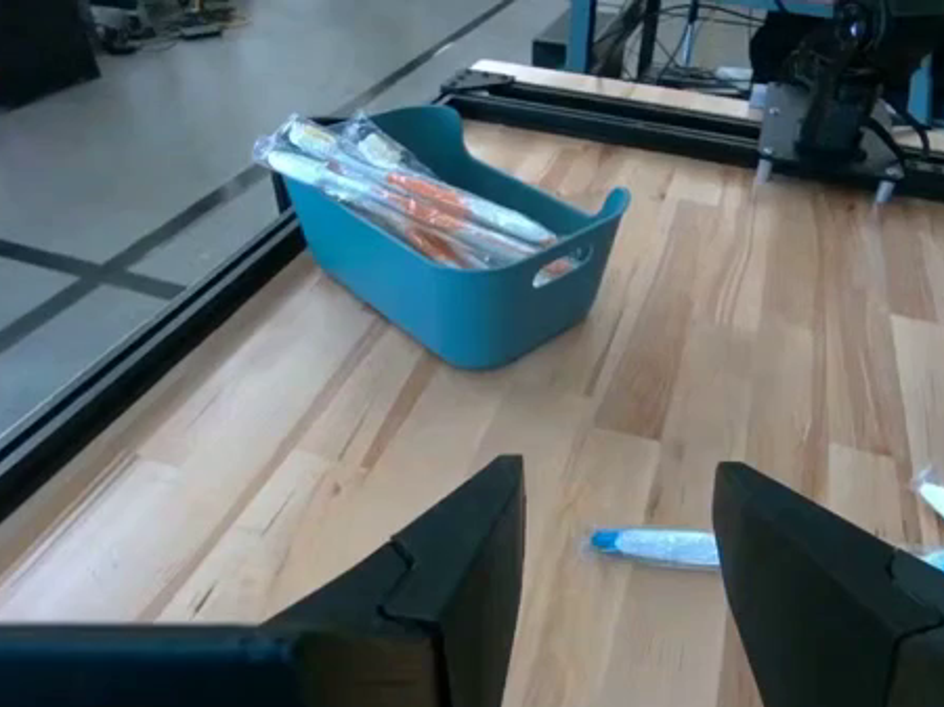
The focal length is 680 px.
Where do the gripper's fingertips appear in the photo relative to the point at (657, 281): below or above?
below
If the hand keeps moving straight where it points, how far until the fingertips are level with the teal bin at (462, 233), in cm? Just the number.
30.9
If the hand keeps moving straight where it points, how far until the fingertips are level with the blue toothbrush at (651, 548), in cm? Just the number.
16.8
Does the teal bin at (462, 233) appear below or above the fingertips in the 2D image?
above
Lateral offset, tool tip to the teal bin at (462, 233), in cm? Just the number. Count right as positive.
-6.9
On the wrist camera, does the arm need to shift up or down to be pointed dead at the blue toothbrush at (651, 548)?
down
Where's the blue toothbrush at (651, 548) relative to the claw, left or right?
right
